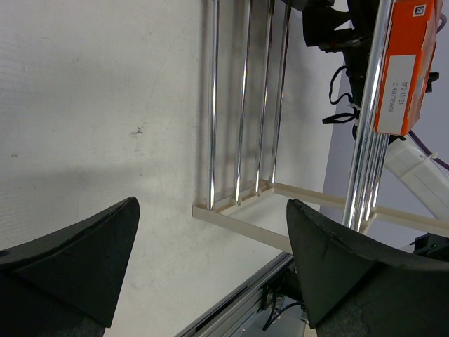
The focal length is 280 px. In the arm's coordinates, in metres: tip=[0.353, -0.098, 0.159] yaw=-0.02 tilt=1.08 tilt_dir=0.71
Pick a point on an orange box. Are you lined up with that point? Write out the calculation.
Orange box: at (415, 19)
Going straight down, the gripper lands at: (79, 165)
Error right in the picture ≈ 0.158 m
Error up in the picture ≈ 0.113 m
Picture right, in the arm's axes = (cos(yaw), sin(yaw)) = (cos(-0.02), sin(-0.02)) = (1.000, -0.020)
Picture up, in the arm's axes = (-sin(yaw), cos(yaw)) = (0.020, 1.000)
Move = error right × picture right + error up × picture up = 0.158 × (1.000, -0.020) + 0.113 × (0.020, 1.000) = (0.160, 0.110) m
New position = tip + move = (0.353, -0.098) + (0.160, 0.110) = (0.513, 0.012) m
Distance to move = √(0.160² + 0.110²) = 0.194 m
Lined up (within 0.02 m)? 0.194 ≥ 0.02, so no
